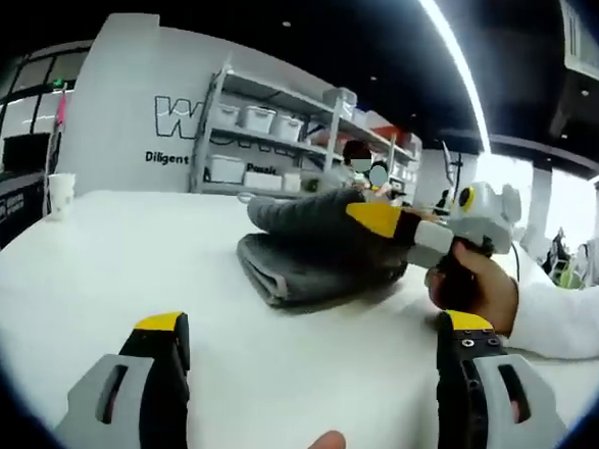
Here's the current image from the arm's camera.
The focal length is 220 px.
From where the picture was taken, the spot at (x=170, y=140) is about 196 centimetres away.
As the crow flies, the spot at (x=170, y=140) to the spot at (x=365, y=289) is 250 centimetres.
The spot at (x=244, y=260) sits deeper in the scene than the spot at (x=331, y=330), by 11 centimetres.
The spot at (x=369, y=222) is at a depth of 17 centimetres.
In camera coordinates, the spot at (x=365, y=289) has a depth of 24 centimetres.
